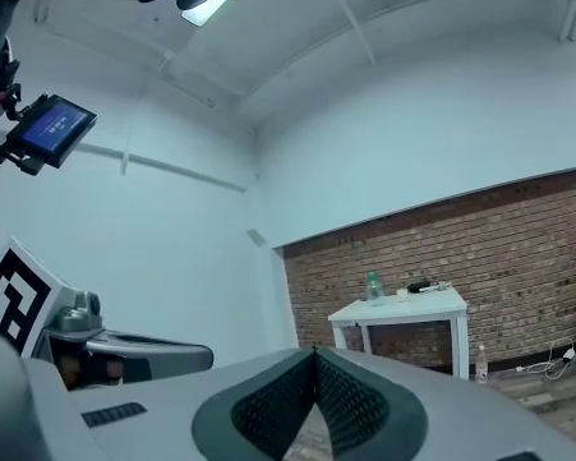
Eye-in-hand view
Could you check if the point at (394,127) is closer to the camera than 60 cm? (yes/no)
no
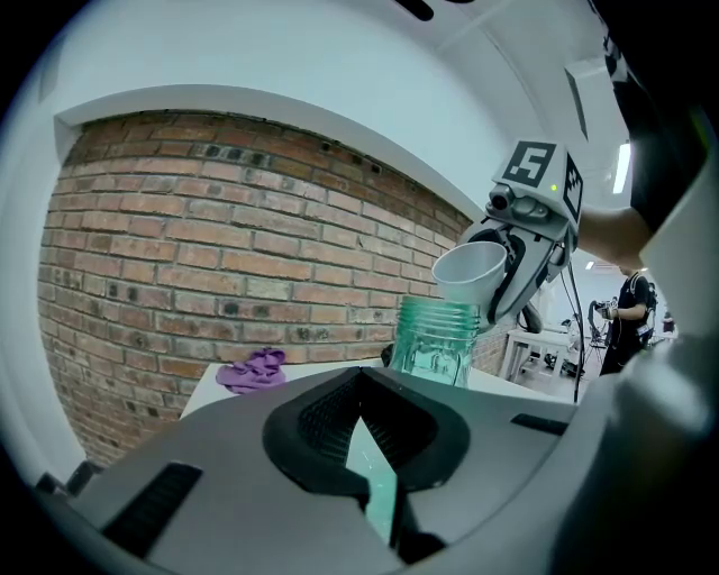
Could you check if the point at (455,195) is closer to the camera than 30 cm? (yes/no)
no
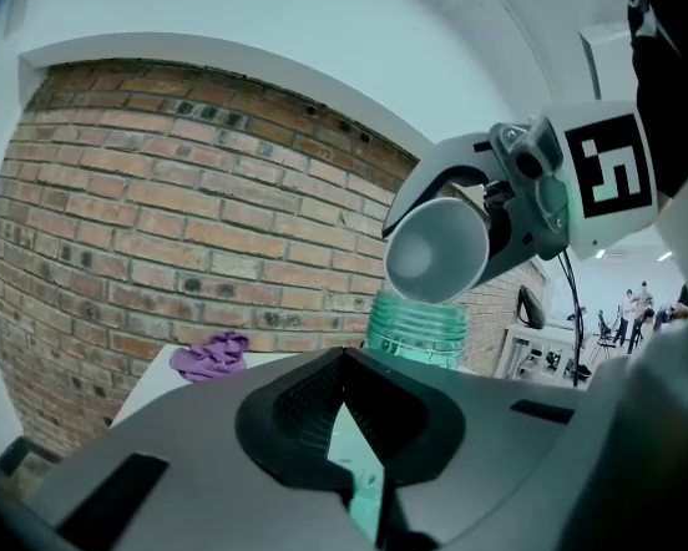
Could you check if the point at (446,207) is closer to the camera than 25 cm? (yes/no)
yes
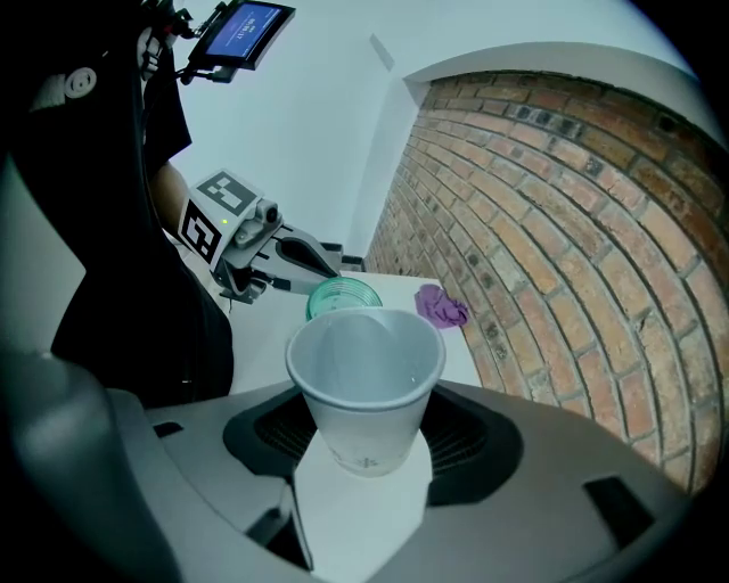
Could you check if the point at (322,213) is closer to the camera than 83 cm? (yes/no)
no
